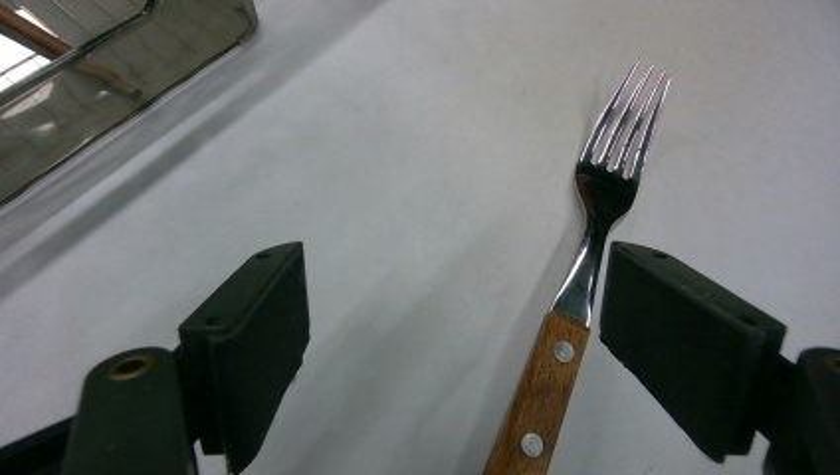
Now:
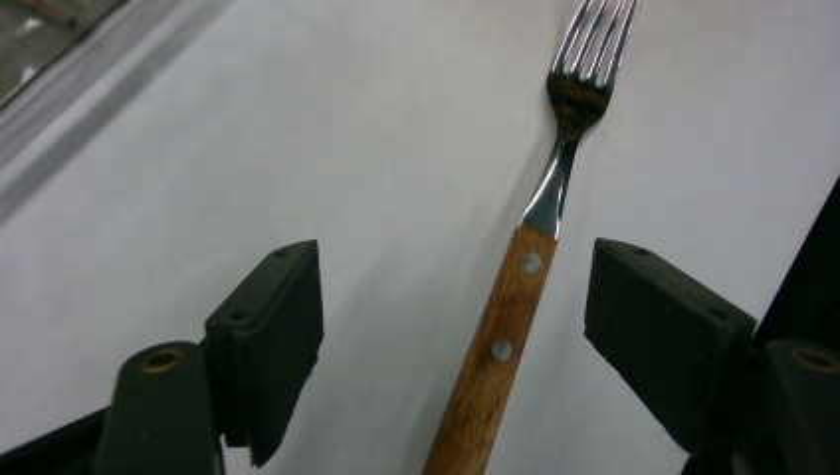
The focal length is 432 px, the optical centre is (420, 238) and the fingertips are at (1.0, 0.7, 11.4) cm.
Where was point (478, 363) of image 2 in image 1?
[506, 459]
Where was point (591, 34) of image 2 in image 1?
[617, 131]
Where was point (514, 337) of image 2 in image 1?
[545, 431]
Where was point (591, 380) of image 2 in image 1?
out of view
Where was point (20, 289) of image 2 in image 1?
[37, 343]
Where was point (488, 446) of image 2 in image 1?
out of view
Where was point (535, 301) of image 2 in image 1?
[568, 393]
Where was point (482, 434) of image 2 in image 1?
out of view
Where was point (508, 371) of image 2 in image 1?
[539, 469]
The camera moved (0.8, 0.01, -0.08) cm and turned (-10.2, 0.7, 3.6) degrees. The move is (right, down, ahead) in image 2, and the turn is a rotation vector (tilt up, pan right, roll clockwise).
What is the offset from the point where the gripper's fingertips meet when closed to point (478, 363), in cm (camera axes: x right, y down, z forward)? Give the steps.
Same point in image 1: (506, 459)
Lens distortion: small
With the camera's turn undone = (506, 459) rotated by (10.2, -0.7, -3.6) degrees = (505, 364)
Parallax in x = 505 - 478 = 27 px
Pixels from centre = 505 - 420 = 85 px
Depth = (focal length × move right - pixels from centre × move ahead) / parallax = (432 × 0.8 - 85 × (-0.08)) / 27 = (345.6 - (-6.8)) / 27 = 352.4 / 27 = 13.1 cm
Right of the camera = (x - centre x) × depth / focal length = (478 - 420) × 13.1 / 432 = 1.8 cm
Down from the camera = (y - centre y) × depth / focal length = (363 - 238) × 13.1 / 432 = 3.8 cm
From the fingertips = (right, down, depth) - fingertips = (1.8, 3.8, 13.1) - (1.0, 0.7, 11.4) = (0.8, 3.1, 1.7) cm
Between the fingers? no
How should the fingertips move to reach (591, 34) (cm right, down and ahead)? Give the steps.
Same point in image 1: (617, 131)
Lens distortion: small
With the camera's turn undone = (617, 131) rotated by (10.2, -0.7, -3.6) degrees = (613, 32)
Parallax in x = 613 - 591 = 22 px
Pixels from centre = 613 - 420 = 193 px
Depth = (focal length × move right - pixels from centre × move ahead) / parallax = (432 × 0.8 - 193 × (-0.08)) / 22 = (345.6 - (-15.44)) / 22 = 361.04 / 22 = 16.4 cm
Right of the camera = (x - centre x) × depth / focal length = (591 - 420) × 16.4 / 432 = 6.5 cm
Down from the camera = (y - centre y) × depth / focal length = (34 - 238) × 16.4 / 432 = -7.7 cm
From the fingertips = (right, down, depth) - fingertips = (6.5, -7.7, 16.4) - (1.0, 0.7, 11.4) = (5.5, -8.4, 5.0) cm
Between the fingers? no
